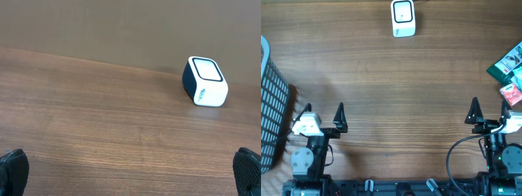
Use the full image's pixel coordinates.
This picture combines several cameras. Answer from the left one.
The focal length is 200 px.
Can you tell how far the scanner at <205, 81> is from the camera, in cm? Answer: The camera is 48.0 centimetres from the scanner at <205, 81>.
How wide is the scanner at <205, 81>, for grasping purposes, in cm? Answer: That'd be about 11.4 centimetres.
